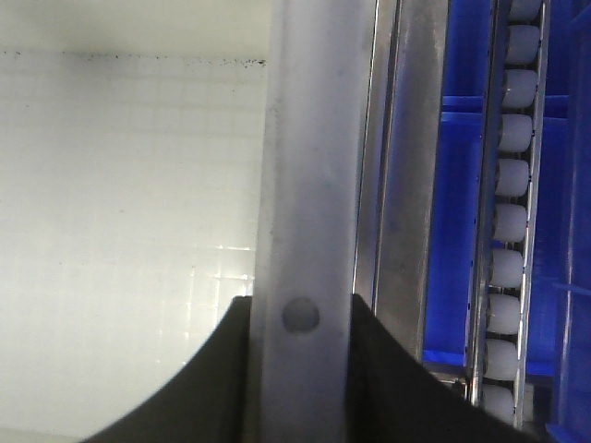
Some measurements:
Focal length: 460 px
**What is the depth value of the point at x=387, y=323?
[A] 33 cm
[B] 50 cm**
[A] 33 cm

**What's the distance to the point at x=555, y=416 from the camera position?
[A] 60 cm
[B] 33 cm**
[B] 33 cm

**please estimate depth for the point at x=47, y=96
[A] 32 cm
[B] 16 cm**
[A] 32 cm

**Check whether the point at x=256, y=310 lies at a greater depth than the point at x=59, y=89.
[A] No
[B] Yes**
[A] No

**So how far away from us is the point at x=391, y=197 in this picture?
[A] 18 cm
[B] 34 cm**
[B] 34 cm

